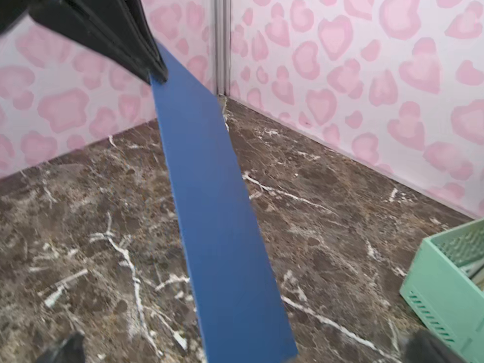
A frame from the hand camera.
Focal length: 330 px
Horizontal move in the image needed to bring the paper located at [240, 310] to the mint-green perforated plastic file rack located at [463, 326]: right.
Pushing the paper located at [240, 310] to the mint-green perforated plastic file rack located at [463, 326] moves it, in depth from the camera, farther
